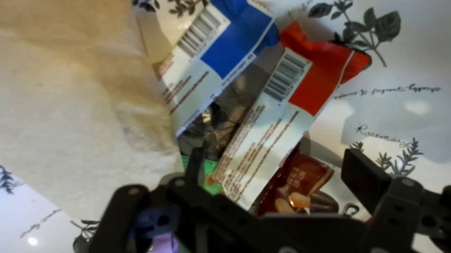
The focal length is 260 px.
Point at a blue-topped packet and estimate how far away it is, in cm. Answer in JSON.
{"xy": [232, 30], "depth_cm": 13.8}
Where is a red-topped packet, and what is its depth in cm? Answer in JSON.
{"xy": [318, 65], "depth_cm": 14.1}
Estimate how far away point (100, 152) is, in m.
0.162
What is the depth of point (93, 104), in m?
0.142
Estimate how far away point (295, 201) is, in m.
0.172
